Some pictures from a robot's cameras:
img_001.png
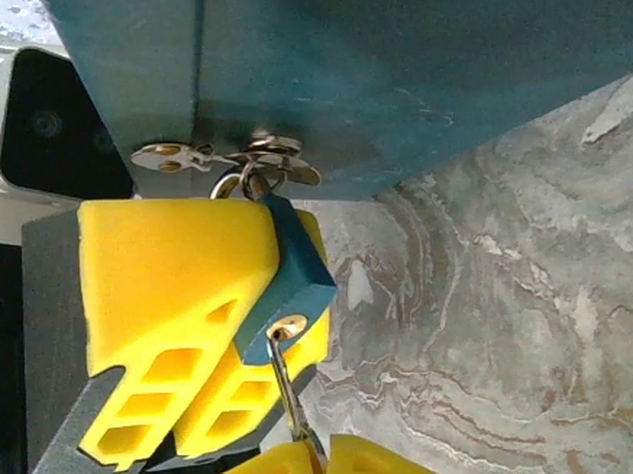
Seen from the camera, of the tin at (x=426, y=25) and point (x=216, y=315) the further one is point (x=216, y=315).
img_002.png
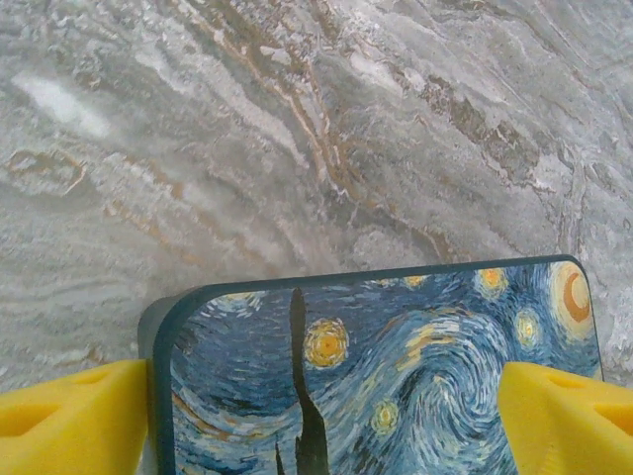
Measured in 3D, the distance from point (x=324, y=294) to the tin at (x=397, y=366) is 0.031 meters.
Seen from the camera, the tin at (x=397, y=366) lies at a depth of 0.108 meters.
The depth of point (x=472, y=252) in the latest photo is 0.244 meters.
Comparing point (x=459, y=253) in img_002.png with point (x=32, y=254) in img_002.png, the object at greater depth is point (x=459, y=253) in img_002.png.
